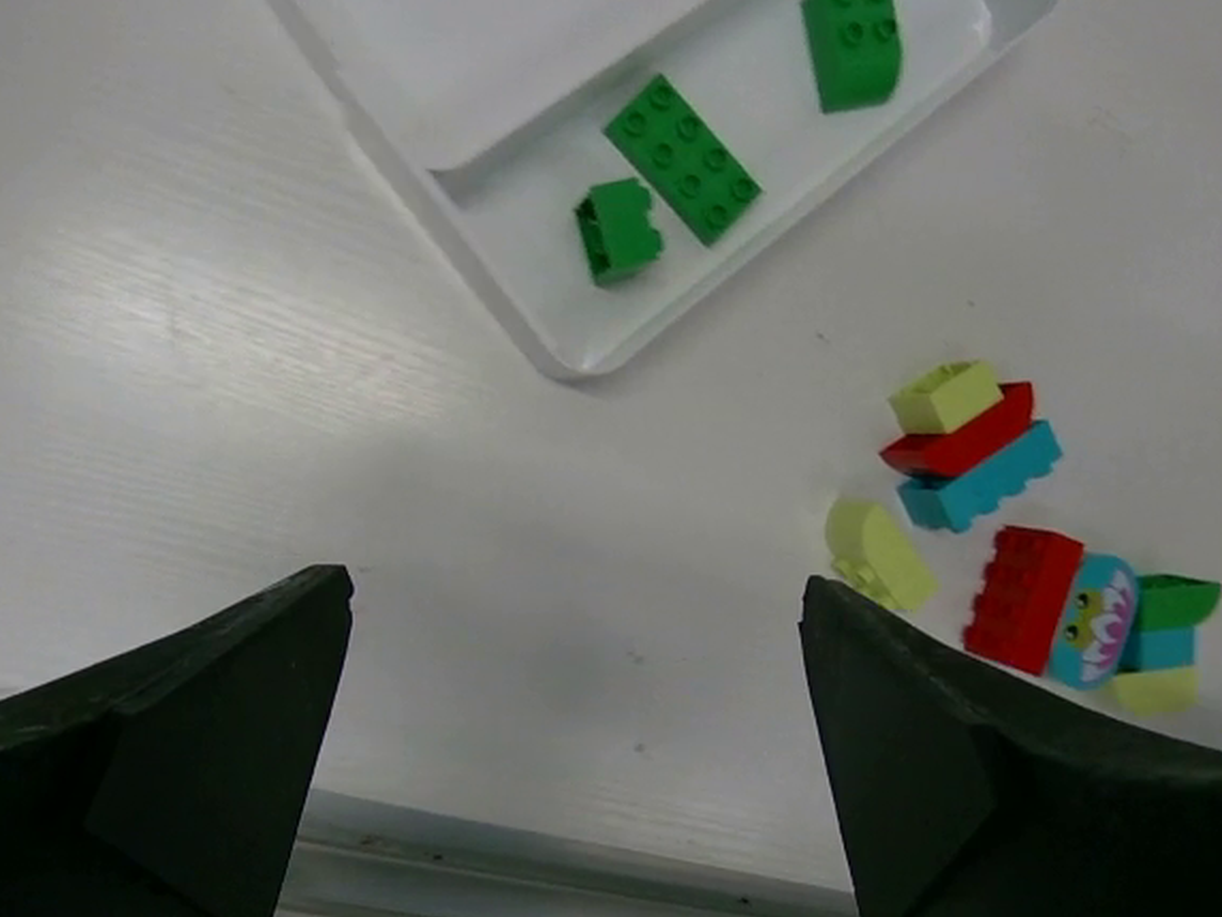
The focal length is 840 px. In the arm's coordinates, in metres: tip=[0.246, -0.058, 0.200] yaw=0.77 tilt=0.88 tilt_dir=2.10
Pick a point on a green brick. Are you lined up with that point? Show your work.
Green brick: pixel (620, 242)
Going straight down, the gripper lands at: (457, 519)
Offset right in the image ≈ 0.055 m
Offset up in the image ≈ 0.104 m
Image right, in the arm's axes = (cos(yaw), sin(yaw)) = (cos(0.77), sin(0.77)) = (0.718, 0.696)
Image up, in the arm's axes = (-sin(yaw), cos(yaw)) = (-0.696, 0.718)
Move = offset right · image right + offset up · image up = 0.055 · (0.718, 0.696) + 0.104 · (-0.696, 0.718) = (-0.033, 0.113) m
New position = tip + move = (0.246, -0.058) + (-0.033, 0.113) = (0.213, 0.055) m
Distance to move = √((-0.033)² + 0.113²) = 0.118 m
Lined up (within 0.02 m)? 0.118 ≥ 0.02, so no
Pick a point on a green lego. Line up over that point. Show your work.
Green lego: pixel (659, 131)
Going straight down, the gripper lands at: (457, 519)
Offset right in the image ≈ 0.078 m
Offset up in the image ≈ 0.155 m
Image right, in the arm's axes = (cos(yaw), sin(yaw)) = (cos(0.77), sin(0.77)) = (0.718, 0.696)
Image up, in the arm's axes = (-sin(yaw), cos(yaw)) = (-0.696, 0.718)
Move = offset right · image right + offset up · image up = 0.078 · (0.718, 0.696) + 0.155 · (-0.696, 0.718) = (-0.052, 0.166) m
New position = tip + move = (0.246, -0.058) + (-0.052, 0.166) = (0.194, 0.108) m
Distance to move = √((-0.052)² + 0.166²) = 0.174 m
Lined up before the move (within 0.02 m)? 0.174 ≥ 0.02, so no
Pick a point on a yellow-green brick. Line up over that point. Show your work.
Yellow-green brick: pixel (958, 392)
Going straight down, the gripper lands at: (457, 519)
Offset right in the image ≈ 0.205 m
Offset up in the image ≈ 0.055 m
Image right, in the arm's axes = (cos(yaw), sin(yaw)) = (cos(0.77), sin(0.77)) = (0.718, 0.696)
Image up, in the arm's axes = (-sin(yaw), cos(yaw)) = (-0.696, 0.718)
Move = offset right · image right + offset up · image up = 0.205 · (0.718, 0.696) + 0.055 · (-0.696, 0.718) = (0.109, 0.182) m
New position = tip + move = (0.246, -0.058) + (0.109, 0.182) = (0.355, 0.124) m
Distance to move = √(0.109² + 0.182²) = 0.212 m
Lined up before the move (within 0.02 m)? 0.212 ≥ 0.02, so no
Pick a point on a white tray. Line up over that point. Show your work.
White tray: pixel (479, 84)
Going straight down, the gripper lands at: (457, 519)
Offset right in the image ≈ 0.007 m
Offset up in the image ≈ 0.168 m
Image right, in the arm's axes = (cos(yaw), sin(yaw)) = (cos(0.77), sin(0.77)) = (0.718, 0.696)
Image up, in the arm's axes = (-sin(yaw), cos(yaw)) = (-0.696, 0.718)
Move = offset right · image right + offset up · image up = 0.007 · (0.718, 0.696) + 0.168 · (-0.696, 0.718) = (-0.112, 0.125) m
New position = tip + move = (0.246, -0.058) + (-0.112, 0.125) = (0.134, 0.067) m
Distance to move = √((-0.112)² + 0.125²) = 0.168 m
Lined up before the move (within 0.02 m)? 0.168 ≥ 0.02, so no
